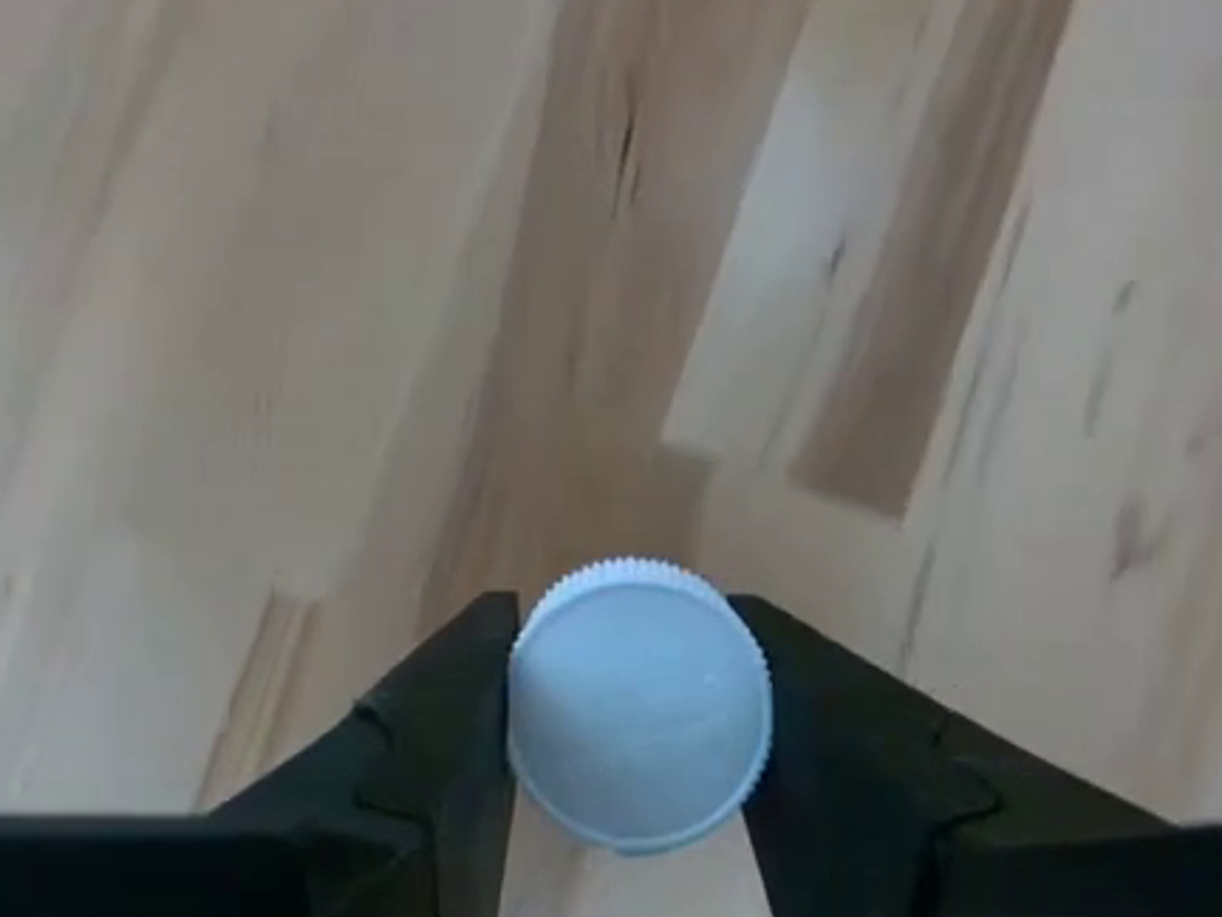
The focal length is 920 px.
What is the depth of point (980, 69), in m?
0.162
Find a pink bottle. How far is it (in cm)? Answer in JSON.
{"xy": [637, 708], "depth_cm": 8.4}
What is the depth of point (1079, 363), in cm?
16.0
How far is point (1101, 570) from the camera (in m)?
0.158
